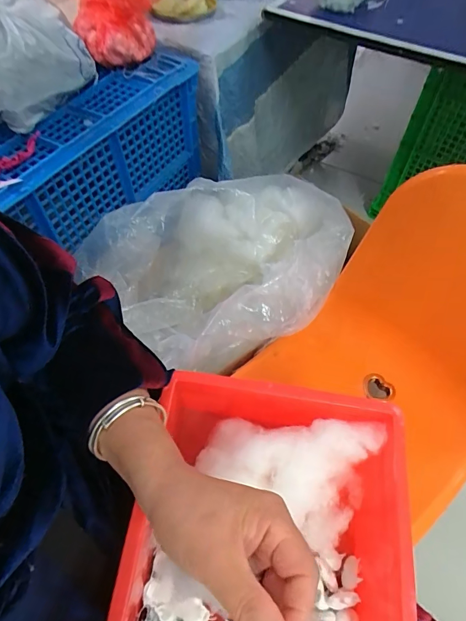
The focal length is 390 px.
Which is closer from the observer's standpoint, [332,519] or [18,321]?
[18,321]

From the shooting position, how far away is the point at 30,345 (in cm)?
31.0

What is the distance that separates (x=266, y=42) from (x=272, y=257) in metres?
0.431

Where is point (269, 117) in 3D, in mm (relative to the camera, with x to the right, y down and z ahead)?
(88, -456, 966)

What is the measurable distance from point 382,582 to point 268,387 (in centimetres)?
21.9

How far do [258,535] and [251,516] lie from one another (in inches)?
0.44

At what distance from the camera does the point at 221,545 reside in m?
0.214

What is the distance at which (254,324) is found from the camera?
0.610 metres

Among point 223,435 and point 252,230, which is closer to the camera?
point 223,435

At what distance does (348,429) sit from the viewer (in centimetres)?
36.9

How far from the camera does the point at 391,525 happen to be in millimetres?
367

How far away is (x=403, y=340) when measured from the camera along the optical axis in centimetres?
58.2

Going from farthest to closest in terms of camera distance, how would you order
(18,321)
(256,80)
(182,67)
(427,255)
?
(256,80), (182,67), (427,255), (18,321)

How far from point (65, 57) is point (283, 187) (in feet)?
1.309

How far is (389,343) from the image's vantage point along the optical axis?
595mm

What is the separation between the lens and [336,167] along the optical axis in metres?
1.352

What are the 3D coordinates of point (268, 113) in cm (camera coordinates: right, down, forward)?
(8.5, -46.0, 95.8)

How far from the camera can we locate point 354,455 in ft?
1.196

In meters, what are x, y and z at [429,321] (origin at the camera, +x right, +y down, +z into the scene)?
(0.281, 0.019, 0.555)

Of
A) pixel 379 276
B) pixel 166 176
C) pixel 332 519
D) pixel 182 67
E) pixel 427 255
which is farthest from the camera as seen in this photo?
pixel 166 176

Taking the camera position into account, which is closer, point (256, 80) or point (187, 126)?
point (187, 126)

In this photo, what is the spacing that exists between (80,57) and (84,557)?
613mm

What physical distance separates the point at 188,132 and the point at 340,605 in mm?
751
